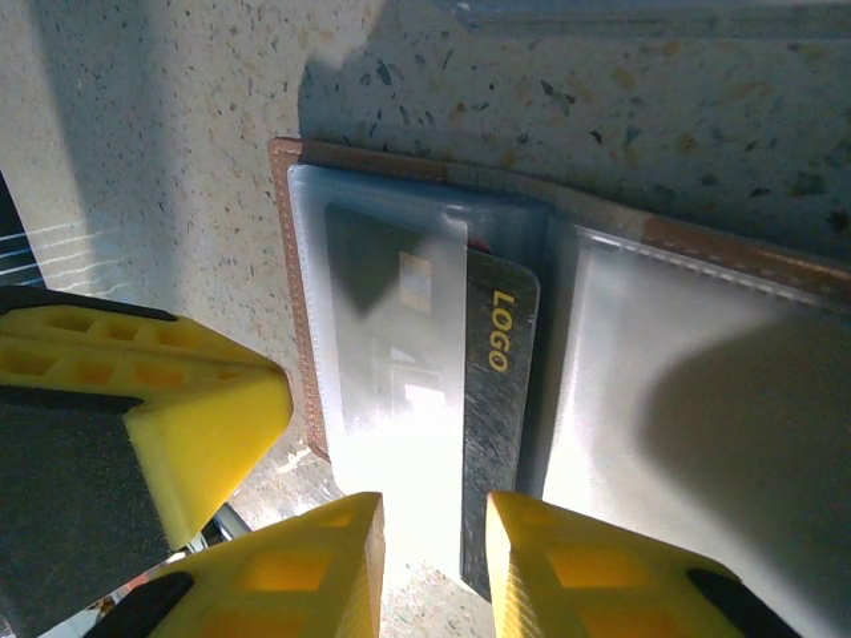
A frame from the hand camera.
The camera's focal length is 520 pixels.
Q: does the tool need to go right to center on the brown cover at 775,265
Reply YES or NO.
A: YES
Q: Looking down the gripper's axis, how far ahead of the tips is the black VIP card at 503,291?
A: 0.013 m
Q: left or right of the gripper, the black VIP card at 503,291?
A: right
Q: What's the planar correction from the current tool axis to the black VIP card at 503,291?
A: 0.011 m to the right; 0.038 m up
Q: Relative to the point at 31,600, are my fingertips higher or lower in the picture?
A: higher
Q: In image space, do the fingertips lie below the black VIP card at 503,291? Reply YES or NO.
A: YES
